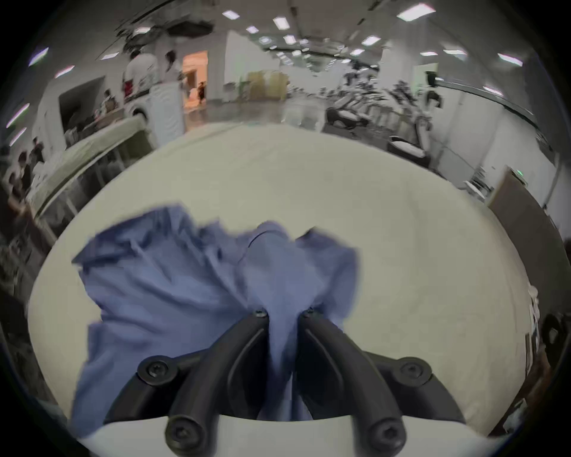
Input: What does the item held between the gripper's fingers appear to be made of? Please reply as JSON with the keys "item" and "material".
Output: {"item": "blue garment", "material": "fabric"}
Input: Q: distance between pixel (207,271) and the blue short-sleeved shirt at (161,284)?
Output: approximately 57 mm
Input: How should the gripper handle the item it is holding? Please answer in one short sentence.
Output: It should keep a gentle but secure grip on the soft item and move slowly so that it does not slip or snag.
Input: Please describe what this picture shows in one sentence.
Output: A black two-fingered gripper holds a crumpled blue garment over a pale tabletop in a large, brightly lit indoor space, with people and equipment in the background.
